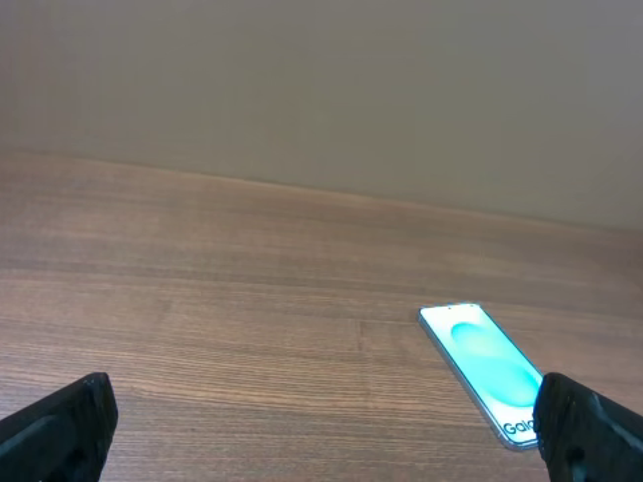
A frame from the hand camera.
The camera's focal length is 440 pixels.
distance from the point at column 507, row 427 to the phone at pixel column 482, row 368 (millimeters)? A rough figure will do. ~55 mm.
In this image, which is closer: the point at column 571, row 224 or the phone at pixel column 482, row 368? The phone at pixel column 482, row 368.
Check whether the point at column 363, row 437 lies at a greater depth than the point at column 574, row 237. No.
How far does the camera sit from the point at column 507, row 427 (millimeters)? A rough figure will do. ~299 mm.
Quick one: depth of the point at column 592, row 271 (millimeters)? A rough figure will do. ~541 mm.
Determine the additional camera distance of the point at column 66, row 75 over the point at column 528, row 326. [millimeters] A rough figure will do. ~122 mm.
